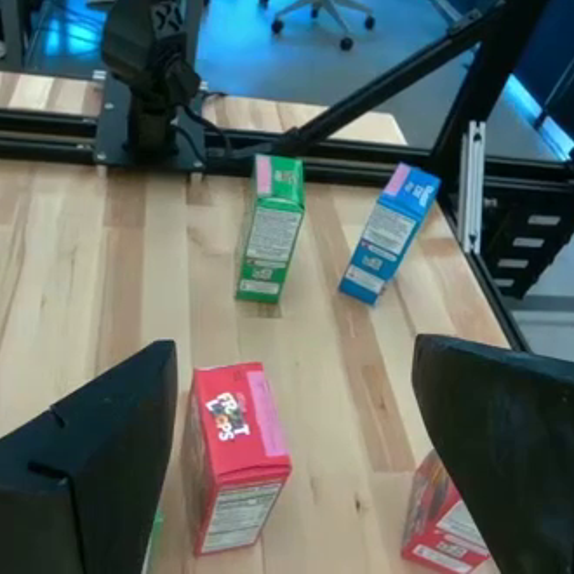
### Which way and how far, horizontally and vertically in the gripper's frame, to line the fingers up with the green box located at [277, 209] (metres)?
0.018 m right and 0.058 m down.

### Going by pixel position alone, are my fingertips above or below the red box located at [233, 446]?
Above.

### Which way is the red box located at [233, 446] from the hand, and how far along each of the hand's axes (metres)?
0.015 m left, 0.141 m down and 0.160 m forward.

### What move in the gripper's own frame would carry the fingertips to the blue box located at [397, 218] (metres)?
0.127 m right, 0.074 m down and 0.393 m forward.

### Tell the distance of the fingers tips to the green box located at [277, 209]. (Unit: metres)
0.364 m.

